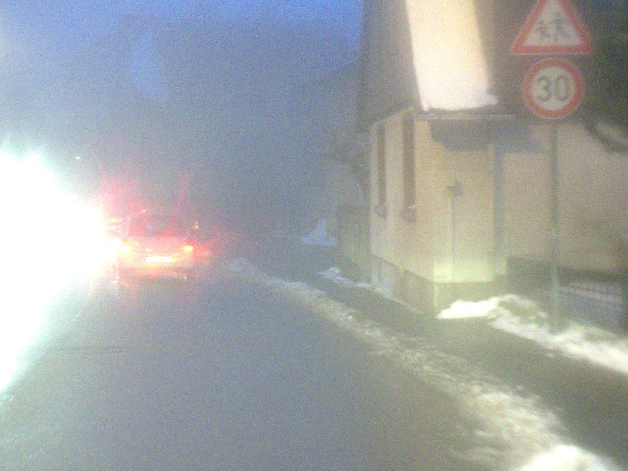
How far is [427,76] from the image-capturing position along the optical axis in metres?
16.5

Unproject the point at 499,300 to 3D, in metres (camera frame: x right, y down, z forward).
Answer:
(2.26, 0.78, 16.40)

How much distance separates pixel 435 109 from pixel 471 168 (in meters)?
0.90

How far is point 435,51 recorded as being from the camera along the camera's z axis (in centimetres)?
1683

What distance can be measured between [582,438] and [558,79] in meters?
5.64

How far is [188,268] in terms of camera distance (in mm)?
26802

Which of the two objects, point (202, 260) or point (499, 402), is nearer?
point (499, 402)

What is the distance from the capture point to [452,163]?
1639cm

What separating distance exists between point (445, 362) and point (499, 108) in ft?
16.2

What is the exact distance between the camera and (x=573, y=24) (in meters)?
13.0

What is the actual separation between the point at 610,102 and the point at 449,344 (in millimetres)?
2967

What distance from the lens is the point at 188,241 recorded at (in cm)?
2688

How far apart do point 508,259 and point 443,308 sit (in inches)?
39.1

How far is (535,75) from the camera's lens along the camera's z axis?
513 inches

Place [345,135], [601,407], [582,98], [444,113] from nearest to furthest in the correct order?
1. [601,407]
2. [582,98]
3. [444,113]
4. [345,135]

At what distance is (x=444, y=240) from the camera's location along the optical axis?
16429mm

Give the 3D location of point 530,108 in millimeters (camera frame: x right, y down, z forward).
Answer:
(2117, -1236, 13108)

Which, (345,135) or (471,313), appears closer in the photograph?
(471,313)

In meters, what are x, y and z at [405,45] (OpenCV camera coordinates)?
(1.33, -2.74, 19.55)

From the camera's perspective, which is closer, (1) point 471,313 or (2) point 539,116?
(2) point 539,116

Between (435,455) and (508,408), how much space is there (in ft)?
4.53

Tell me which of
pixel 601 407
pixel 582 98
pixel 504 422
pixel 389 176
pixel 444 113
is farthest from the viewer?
pixel 389 176

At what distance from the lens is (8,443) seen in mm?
8863
